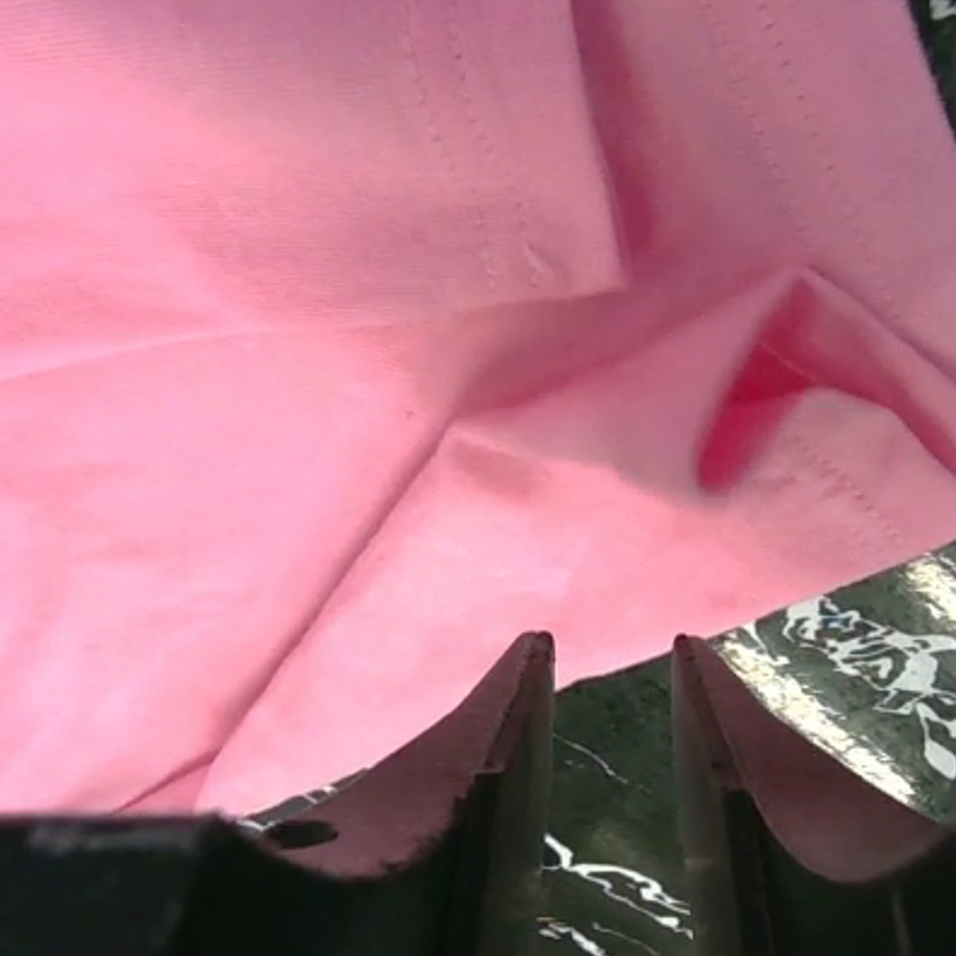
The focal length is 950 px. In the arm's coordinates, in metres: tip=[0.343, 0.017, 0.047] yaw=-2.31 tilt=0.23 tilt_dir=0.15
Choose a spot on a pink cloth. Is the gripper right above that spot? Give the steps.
Pink cloth: at (339, 317)
Spot straight below the gripper: (637, 546)
Offset right in the image ≈ -0.050 m
Offset up in the image ≈ 0.040 m
Image right, in the arm's axes = (cos(yaw), sin(yaw)) = (cos(-2.31), sin(-2.31)) = (-0.674, -0.739)
Image up, in the arm's axes = (-sin(yaw), cos(yaw)) = (0.739, -0.674)
Move = offset right × image right + offset up × image up = -0.050 × (-0.674, -0.739) + 0.040 × (0.739, -0.674) = (0.063, 0.010) m
New position = tip + move = (0.343, 0.017) + (0.063, 0.010) = (0.406, 0.027) m
Distance to move = √(0.063² + 0.010²) = 0.064 m
Lined up (within 0.02 m)? 0.064 ≥ 0.02, so no
